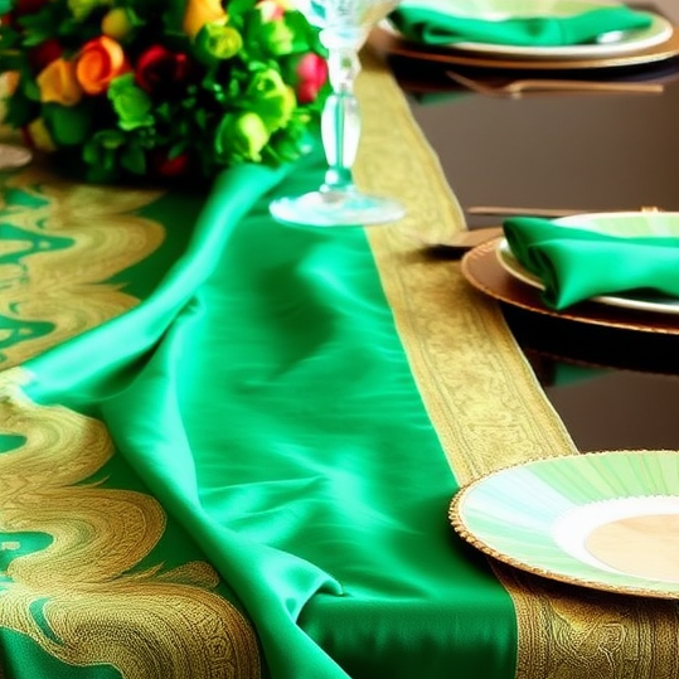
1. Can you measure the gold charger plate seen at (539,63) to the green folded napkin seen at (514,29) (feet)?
Roughly 0.2 feet.
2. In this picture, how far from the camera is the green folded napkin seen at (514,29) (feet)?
Roughly 8.9 feet.
